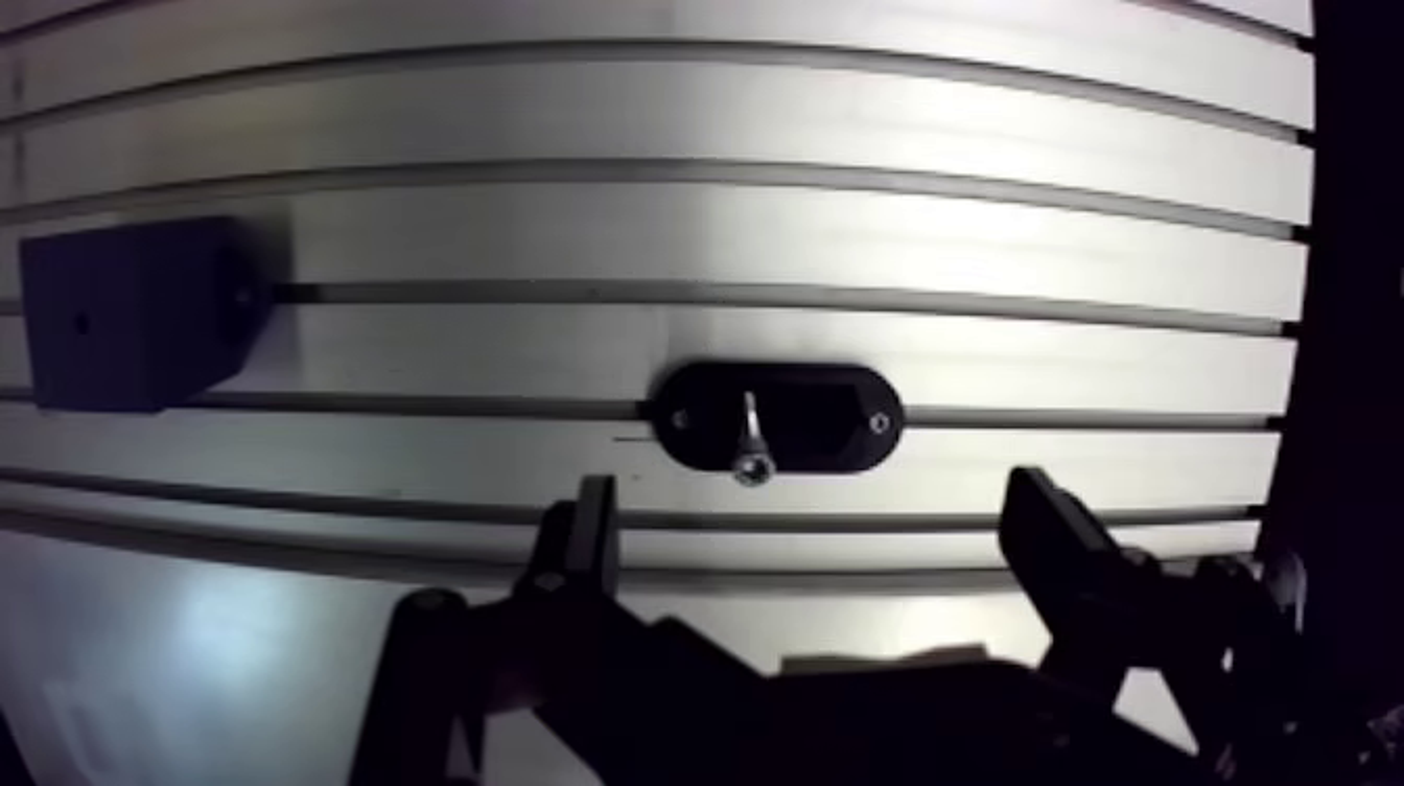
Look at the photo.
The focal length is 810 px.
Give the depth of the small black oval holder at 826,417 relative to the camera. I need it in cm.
31.7 cm
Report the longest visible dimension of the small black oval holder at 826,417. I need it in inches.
4.2 in
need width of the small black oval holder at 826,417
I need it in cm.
4.4 cm
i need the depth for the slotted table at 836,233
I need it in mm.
317 mm
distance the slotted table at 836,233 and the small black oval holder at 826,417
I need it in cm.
7.5 cm
